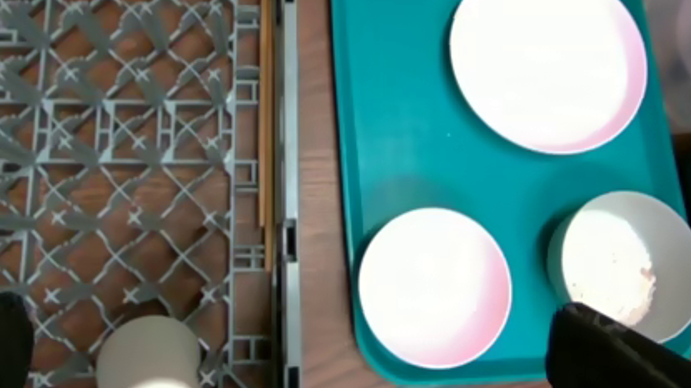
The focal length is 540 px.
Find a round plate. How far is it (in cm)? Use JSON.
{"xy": [546, 47], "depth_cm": 50.7}
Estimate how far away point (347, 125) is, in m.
0.48
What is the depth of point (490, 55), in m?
0.50
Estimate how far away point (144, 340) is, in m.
0.37
